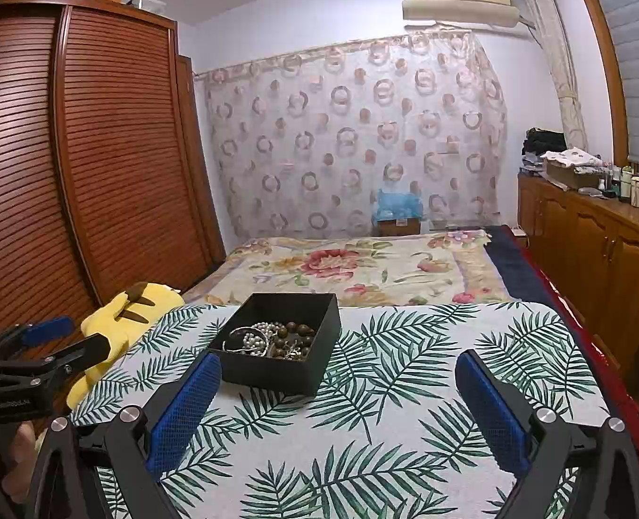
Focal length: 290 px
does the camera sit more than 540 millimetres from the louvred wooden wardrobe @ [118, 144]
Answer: Yes.
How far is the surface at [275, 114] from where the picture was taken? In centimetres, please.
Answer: Roughly 203.0 centimetres.
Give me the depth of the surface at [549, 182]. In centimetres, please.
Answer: Roughly 137.8 centimetres.
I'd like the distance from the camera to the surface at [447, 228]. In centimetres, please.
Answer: Roughly 205.8 centimetres.
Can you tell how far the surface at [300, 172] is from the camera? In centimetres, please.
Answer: Roughly 217.0 centimetres.
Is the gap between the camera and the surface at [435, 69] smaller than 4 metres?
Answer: Yes.
